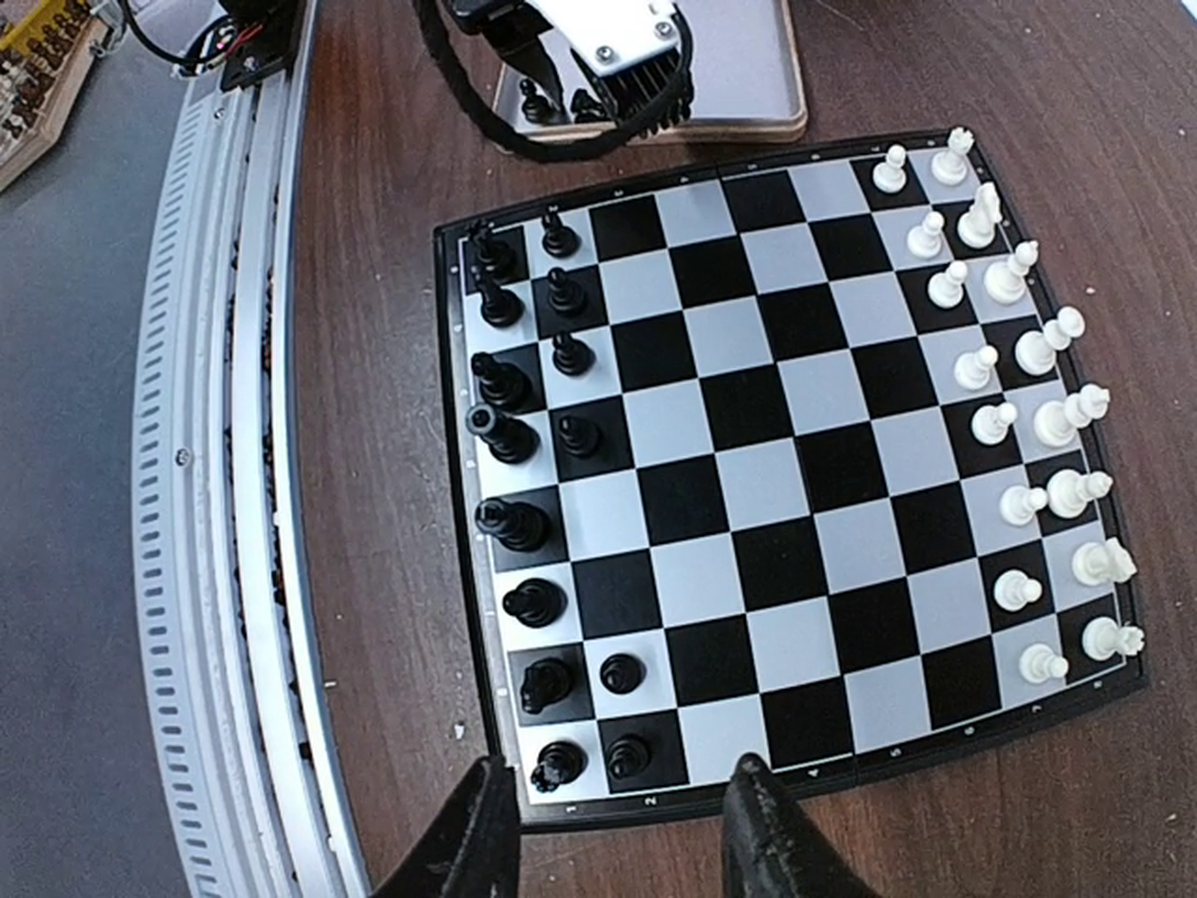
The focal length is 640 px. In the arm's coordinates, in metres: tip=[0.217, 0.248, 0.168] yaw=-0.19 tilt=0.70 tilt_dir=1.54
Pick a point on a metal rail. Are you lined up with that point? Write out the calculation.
Metal rail: pixel (244, 468)
Where the gripper would land, going straight down: (667, 691)
Offset right in the image ~ -0.220 m
Offset up in the image ~ 0.100 m
Image right, in the arm's axes = (cos(yaw), sin(yaw)) = (cos(-0.19), sin(-0.19)) = (0.982, -0.189)
Image up, in the arm's axes = (-sin(yaw), cos(yaw)) = (0.189, 0.982)
Move = offset right * image right + offset up * image up = -0.220 * (0.982, -0.189) + 0.100 * (0.189, 0.982) = (-0.197, 0.140) m
New position = tip + move = (0.217, 0.248) + (-0.197, 0.140) = (0.020, 0.388) m
Distance to move = sqrt((-0.197)**2 + 0.140**2) = 0.242 m
Lined up (within 0.02 m)? 0.242 >= 0.02, so no
